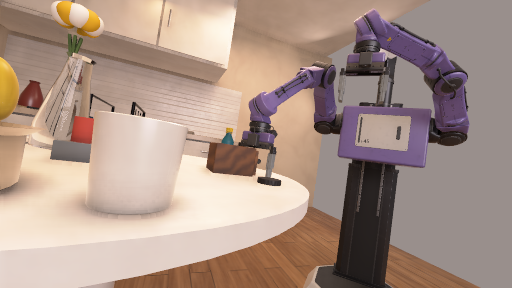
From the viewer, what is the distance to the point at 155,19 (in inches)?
88.72

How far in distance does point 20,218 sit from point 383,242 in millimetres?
1268

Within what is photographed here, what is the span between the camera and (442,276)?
6.015 ft

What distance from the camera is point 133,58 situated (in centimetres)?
266.7

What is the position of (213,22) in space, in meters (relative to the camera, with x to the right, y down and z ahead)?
(-0.489, -1.399, 2.470)

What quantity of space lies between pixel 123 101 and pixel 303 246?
106.94 inches

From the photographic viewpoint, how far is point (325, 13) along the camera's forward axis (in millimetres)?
2741

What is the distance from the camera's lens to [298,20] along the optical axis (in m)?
2.958

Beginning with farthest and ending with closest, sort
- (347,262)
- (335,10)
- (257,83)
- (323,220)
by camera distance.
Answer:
1. (257,83)
2. (323,220)
3. (335,10)
4. (347,262)

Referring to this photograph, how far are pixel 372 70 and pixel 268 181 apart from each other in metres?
0.420

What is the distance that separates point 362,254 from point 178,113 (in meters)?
2.677

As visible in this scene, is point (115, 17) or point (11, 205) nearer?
point (11, 205)

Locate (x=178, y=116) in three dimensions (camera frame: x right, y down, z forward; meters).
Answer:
(-1.076, -0.382, 2.979)

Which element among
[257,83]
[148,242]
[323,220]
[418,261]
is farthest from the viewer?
[257,83]

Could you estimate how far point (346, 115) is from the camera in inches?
39.05

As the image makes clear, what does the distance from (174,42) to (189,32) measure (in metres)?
0.207

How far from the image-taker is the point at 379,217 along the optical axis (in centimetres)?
106.3

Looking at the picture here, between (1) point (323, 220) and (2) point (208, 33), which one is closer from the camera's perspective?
(2) point (208, 33)

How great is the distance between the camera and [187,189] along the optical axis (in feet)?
1.115

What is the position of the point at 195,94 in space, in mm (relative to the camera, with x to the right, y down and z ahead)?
(-862, -705, 3056)

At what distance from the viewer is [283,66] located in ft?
11.731

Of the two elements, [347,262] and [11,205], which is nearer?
[11,205]

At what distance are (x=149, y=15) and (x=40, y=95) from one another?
54.95 inches
